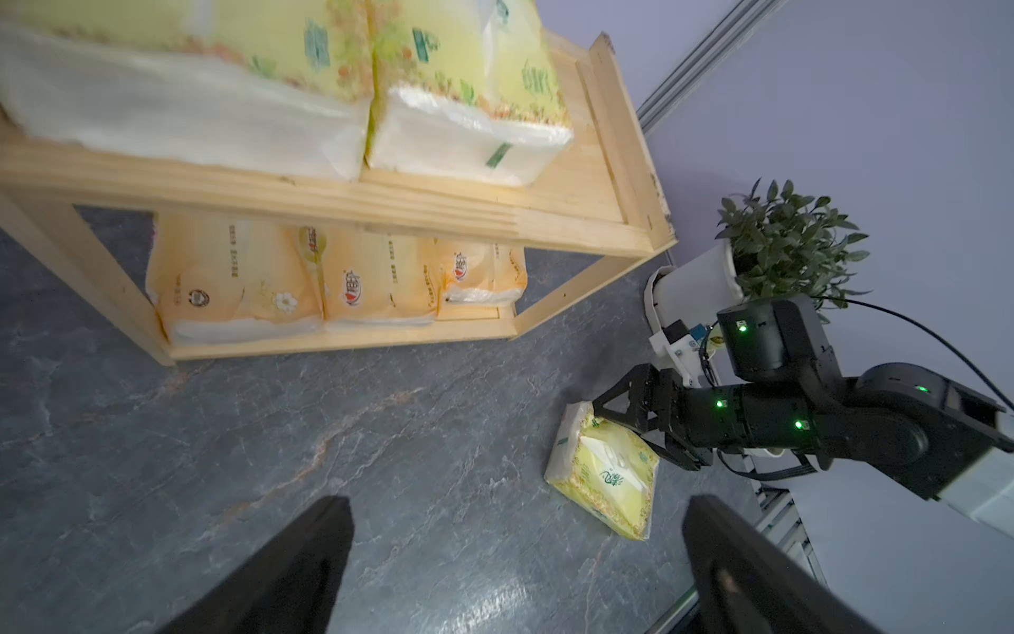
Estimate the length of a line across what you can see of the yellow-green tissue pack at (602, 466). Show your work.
Actual size ≈ 13.4 cm
Edge pixels: (557, 433), (652, 502)
Size in the image = √((652 − 557)² + (502 − 433)²) = 117 px
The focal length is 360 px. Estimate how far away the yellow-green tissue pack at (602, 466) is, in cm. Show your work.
Depth = focal length × actual size ÷ size in the image = 360 × 13.4 ÷ 117 = 41.2 cm
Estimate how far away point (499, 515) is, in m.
0.353
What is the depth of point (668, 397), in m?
0.348
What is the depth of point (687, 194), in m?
0.709
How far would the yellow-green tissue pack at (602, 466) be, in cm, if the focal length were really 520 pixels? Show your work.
Depth = focal length × actual size ÷ size in the image = 520 × 13.4 ÷ 117 = 59.6 cm
